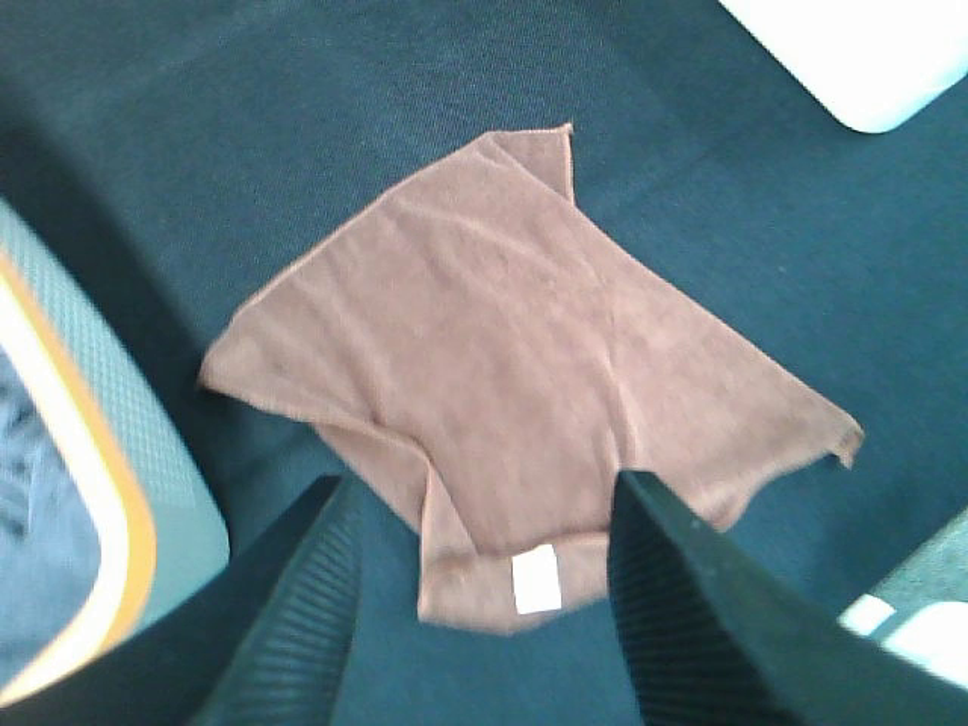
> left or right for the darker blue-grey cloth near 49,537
left
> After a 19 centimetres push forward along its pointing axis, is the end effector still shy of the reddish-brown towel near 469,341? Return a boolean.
true
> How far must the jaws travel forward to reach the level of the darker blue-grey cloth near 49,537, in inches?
10.9 inches
